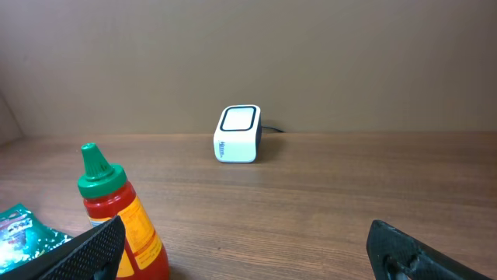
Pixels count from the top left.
(1) Would the green packet at (28,238) have to shift left in the image to move horizontally toward the bottle at (111,199)?
Solution: no
(2) If the white cube scanner and the bottle at (111,199) swapped places, would the white cube scanner end up farther left in the picture?
Solution: yes
(3) If the picture were mirrored vertically, on which side of the white cube scanner would the green packet at (28,238) show up, left or right?
Solution: left
